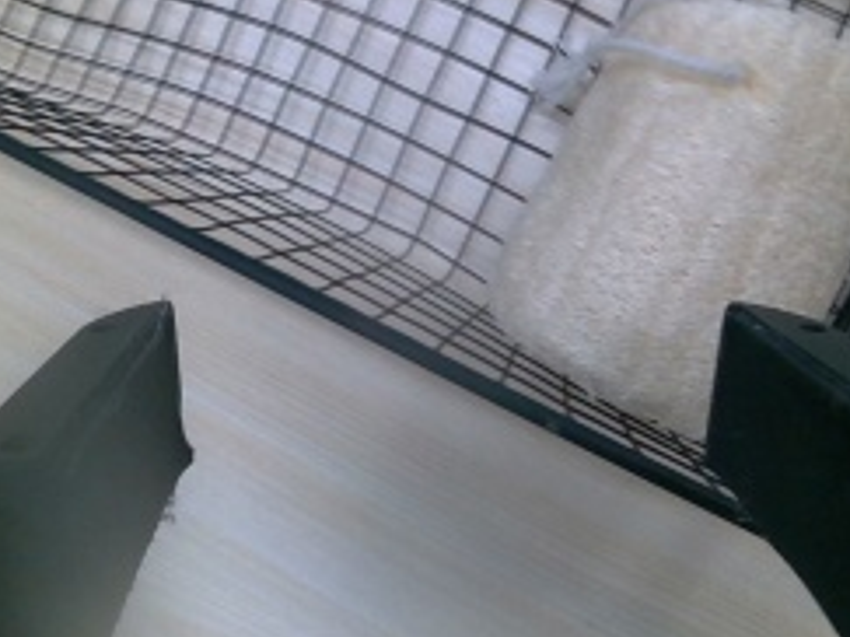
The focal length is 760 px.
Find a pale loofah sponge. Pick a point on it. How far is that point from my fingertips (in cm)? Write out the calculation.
Where the fingertips would meet: at (436, 344), depth ≈ 11.2 cm
Pale loofah sponge: at (704, 201), depth ≈ 13.5 cm
Ahead = object depth - fingertip depth = 13.5 - 11.2 = 2.3 cm
Right of the fingertips ≈ 5.0 cm
Down from the fingertips ≈ -2.4 cm
Distance = √(ahead² + right² + down²) = √(2.3² + 5.0² + (-2.4)²) = 6.0 cm
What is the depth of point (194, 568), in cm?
23.7
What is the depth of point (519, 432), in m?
0.209
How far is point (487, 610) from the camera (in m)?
0.213
